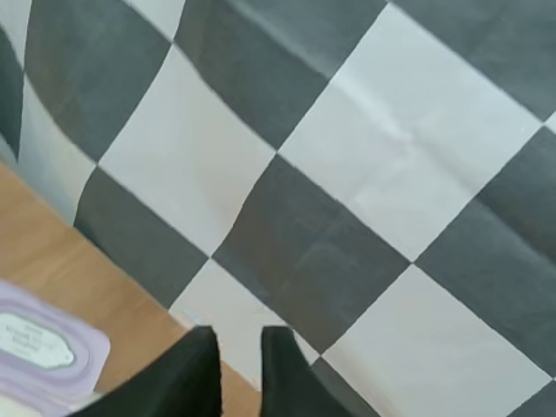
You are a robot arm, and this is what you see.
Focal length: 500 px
### Does point [422, 185] or point [418, 413] sit farther from the camera?
point [418, 413]

### Check which of point [491, 165] and point [285, 131] is farther from the camera.
point [285, 131]

### How far do you reckon point [62, 233] is from point [422, 185]? Give it in mm. Digits only.
280

### How far apart are point [319, 54] and point [491, 165] in real space, point to point? Give it in mm. Digits only.
149

### What's the camera depth reading for point [220, 121]? Give it in mm. Digits only.
428

### please estimate depth for point [319, 54]
Give it in mm. Digits only.
375

### Camera-to-point [62, 233] range? Give it in mm. Digits only.
396

